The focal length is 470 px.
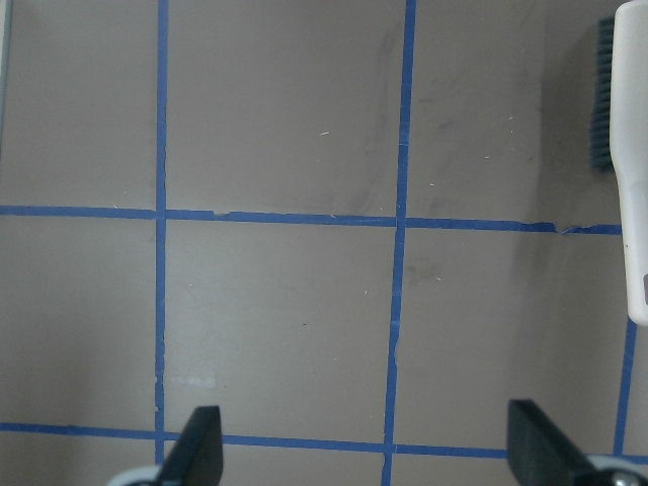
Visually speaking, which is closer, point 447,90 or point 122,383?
point 447,90

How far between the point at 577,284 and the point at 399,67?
27.9 cm

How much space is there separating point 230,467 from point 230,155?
1.086ft

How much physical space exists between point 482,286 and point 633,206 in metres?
0.15

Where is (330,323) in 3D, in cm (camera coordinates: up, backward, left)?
(-8.1, -48.5, -0.5)

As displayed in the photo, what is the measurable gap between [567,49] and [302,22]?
0.840 feet

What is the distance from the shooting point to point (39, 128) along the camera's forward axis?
1.572ft

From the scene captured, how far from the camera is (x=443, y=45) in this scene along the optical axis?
1.488ft

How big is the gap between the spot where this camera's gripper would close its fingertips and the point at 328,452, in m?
0.38

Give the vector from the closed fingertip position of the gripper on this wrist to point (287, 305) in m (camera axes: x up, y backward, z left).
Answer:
(-0.005, -0.325, 0.052)

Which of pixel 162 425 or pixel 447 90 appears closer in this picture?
pixel 447 90

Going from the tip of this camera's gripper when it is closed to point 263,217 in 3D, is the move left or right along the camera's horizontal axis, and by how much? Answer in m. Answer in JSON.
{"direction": "left", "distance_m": 0.075}

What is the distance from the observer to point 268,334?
1.605 ft

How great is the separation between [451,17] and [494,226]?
20.6 cm

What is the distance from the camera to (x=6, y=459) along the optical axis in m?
0.52

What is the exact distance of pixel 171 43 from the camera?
0.47 m

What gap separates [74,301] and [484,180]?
1.444 feet

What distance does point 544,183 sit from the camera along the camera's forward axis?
46.2 centimetres

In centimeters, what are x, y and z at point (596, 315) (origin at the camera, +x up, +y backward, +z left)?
(-7.1, -47.2, -27.3)

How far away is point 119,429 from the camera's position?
1.662 feet

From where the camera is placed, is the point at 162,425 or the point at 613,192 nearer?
the point at 613,192

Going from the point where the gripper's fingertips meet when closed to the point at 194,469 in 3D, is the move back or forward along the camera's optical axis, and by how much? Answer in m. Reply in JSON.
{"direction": "back", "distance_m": 0.044}

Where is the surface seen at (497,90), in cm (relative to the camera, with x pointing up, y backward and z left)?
(14.9, -45.5, -16.7)

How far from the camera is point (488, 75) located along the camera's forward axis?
0.45 m

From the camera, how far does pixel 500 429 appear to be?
48.8cm
